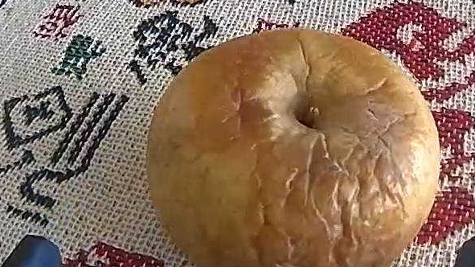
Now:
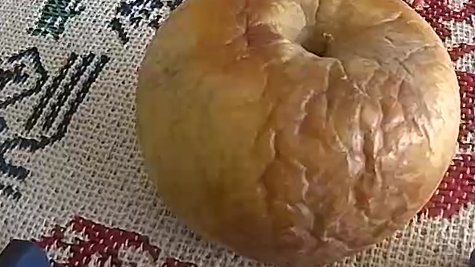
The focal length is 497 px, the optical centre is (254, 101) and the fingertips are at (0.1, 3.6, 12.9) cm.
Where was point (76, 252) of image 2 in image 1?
out of view
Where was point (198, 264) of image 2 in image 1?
out of view
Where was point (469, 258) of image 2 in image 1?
out of view
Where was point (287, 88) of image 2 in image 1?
[274, 166]
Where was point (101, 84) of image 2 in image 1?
[121, 122]
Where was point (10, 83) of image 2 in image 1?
[36, 119]
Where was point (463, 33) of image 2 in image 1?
[455, 72]
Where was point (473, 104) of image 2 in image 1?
[463, 140]
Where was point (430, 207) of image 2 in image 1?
[419, 236]
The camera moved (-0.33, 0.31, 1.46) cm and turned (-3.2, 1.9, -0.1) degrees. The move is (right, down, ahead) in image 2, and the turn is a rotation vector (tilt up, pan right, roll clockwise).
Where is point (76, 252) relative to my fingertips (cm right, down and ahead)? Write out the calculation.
Same point in image 1: out of view, so can't triangulate
Depth ≈ 11.8 cm
Right of the camera ≈ -4.6 cm
Down from the camera ≈ 3.9 cm
Offset = (right, down, depth) - fingertips = (-4.6, 3.9, 11.8) - (0.1, 3.6, 12.9) = (-4.7, 0.3, -1.1) cm
Between the fingers? maybe
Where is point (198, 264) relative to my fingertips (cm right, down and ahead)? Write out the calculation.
Same point in image 1: out of view, so can't triangulate
Depth ≈ 11.6 cm
Right of the camera ≈ -1.4 cm
Down from the camera ≈ 4.0 cm
Offset = (right, down, depth) - fingertips = (-1.4, 4.0, 11.6) - (0.1, 3.6, 12.9) = (-1.5, 0.4, -1.3) cm
Between the fingers? yes
